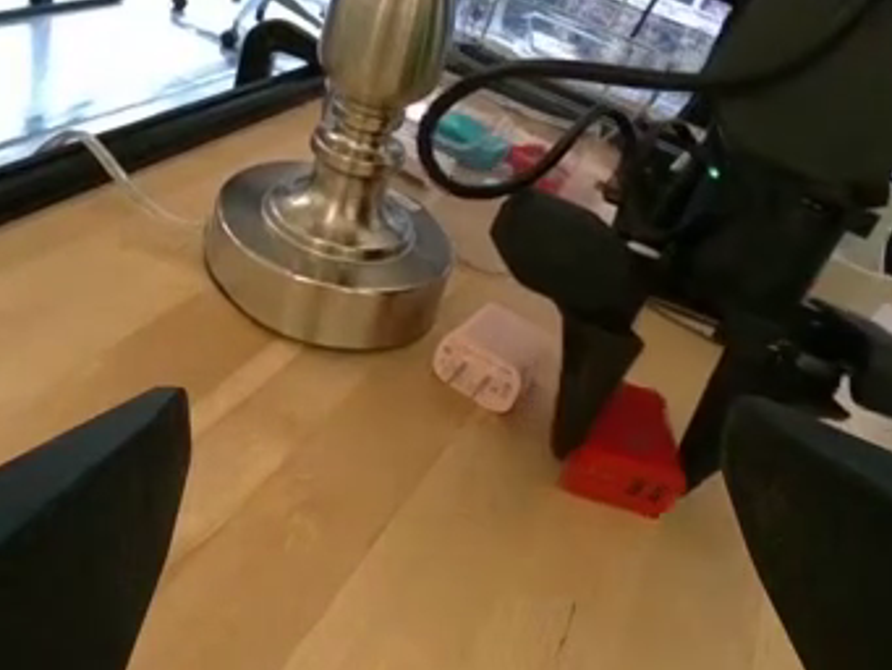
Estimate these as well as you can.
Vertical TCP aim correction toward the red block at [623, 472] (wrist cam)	down
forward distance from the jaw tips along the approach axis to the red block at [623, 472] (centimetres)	21.0
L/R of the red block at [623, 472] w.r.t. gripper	right
